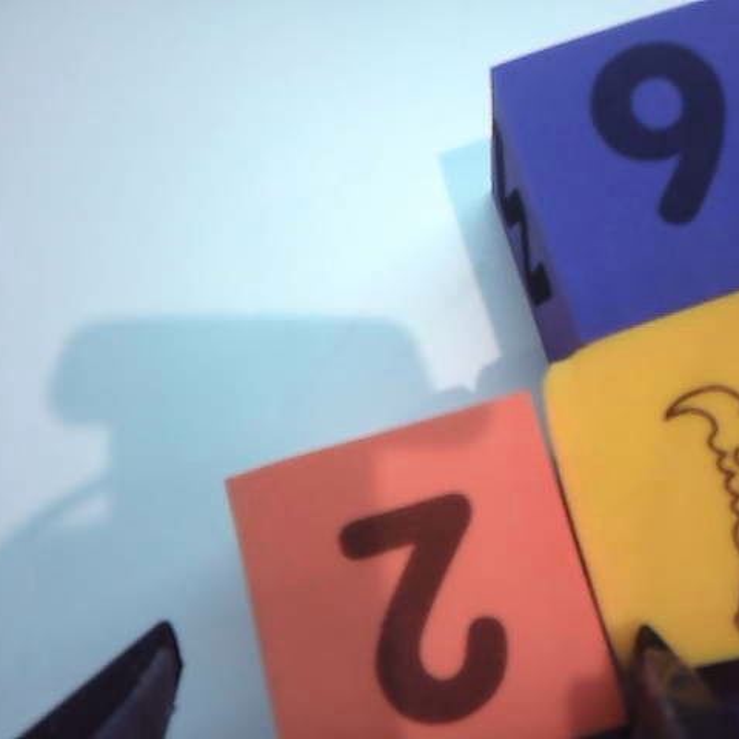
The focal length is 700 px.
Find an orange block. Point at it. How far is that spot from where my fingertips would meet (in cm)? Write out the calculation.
Where the fingertips would meet: at (401, 651), depth ≈ 9.5 cm
Orange block: at (424, 604), depth ≈ 10.4 cm
Forward = object depth − fingertip depth = 10.4 − 9.5 = 0.9 cm
Right of the fingertips ≈ 0.2 cm
Down from the fingertips ≈ -0.3 cm
Distance = √(forward² + right² + down²) = √(0.9² + 0.2² + (-0.3)²) = 1.0 cm
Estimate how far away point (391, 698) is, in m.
0.102
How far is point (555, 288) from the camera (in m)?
0.119
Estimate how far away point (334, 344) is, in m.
0.164
